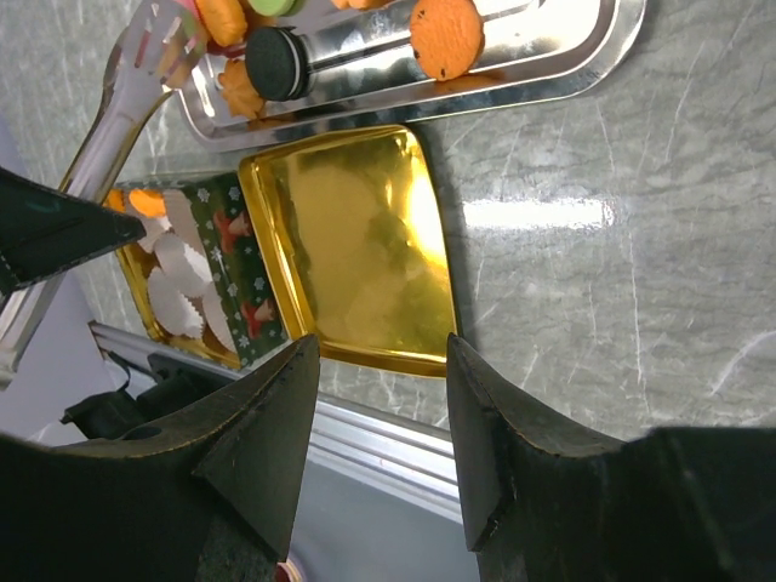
| end effector tip to the metal utensil seen at (x=154, y=55) distance | 28.5 centimeters |
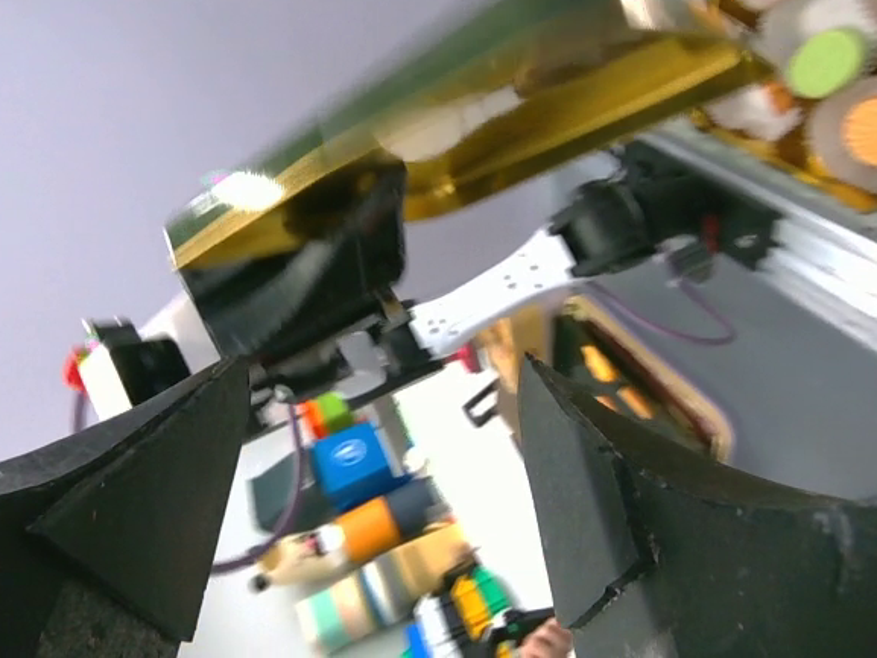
| end effector tip to the green lid seen at (x=832, y=58) distance | 42.2 centimeters |
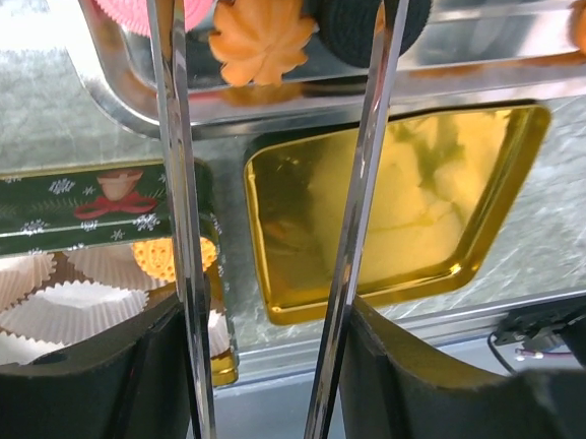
| end effector tip to the orange cookie seen at (x=261, y=35) distance | 10.0 centimeters |
